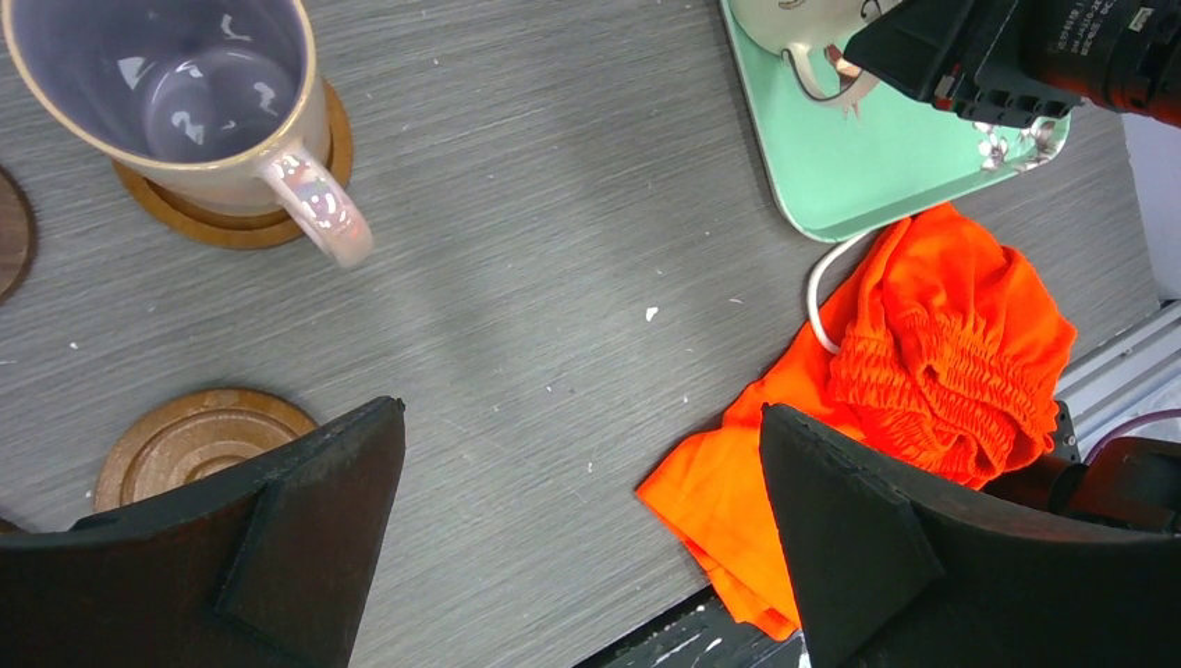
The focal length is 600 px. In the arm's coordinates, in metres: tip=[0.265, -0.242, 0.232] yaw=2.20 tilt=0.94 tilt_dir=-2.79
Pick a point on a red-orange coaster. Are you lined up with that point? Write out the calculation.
Red-orange coaster: at (215, 427)
Spot straight below the gripper: (454, 375)
Gap right in the picture ≈ -0.121 m
Gap up in the picture ≈ -0.025 m
Picture right, in the arm's axes = (cos(yaw), sin(yaw)) = (cos(2.20), sin(2.20)) = (-0.589, 0.808)
Picture up, in the arm's axes = (-sin(yaw), cos(yaw)) = (-0.808, -0.589)
Move = gap right × picture right + gap up × picture up = -0.121 × (-0.589, 0.808) + (-0.025) × (-0.808, -0.589) = (0.091, -0.083) m
Goal = tip + move = (0.265, -0.242) + (0.091, -0.083) = (0.356, -0.325) m
Distance to move = √(0.091² + (-0.083)²) = 0.123 m
Lined up (within 0.02 m)? 0.123 ≥ 0.02, so no
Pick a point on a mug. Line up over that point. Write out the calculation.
Mug: at (178, 80)
Spot straight below the gripper: (454, 375)
Gap right in the picture ≈ -0.139 m
Gap up in the picture ≈ 0.149 m
Picture right, in the arm's axes = (cos(yaw), sin(yaw)) = (cos(2.20), sin(2.20)) = (-0.589, 0.808)
Picture up, in the arm's axes = (-sin(yaw), cos(yaw)) = (-0.808, -0.589)
Move = gap right × picture right + gap up × picture up = -0.139 × (-0.589, 0.808) + 0.149 × (-0.808, -0.589) = (-0.039, -0.200) m
Goal = tip + move = (0.265, -0.242) + (-0.039, -0.200) = (0.226, -0.442) m
Distance to move = √((-0.039)² + (-0.200)²) = 0.204 m
Lined up to begin with (within 0.02 m)? 0.204 ≥ 0.02, so no
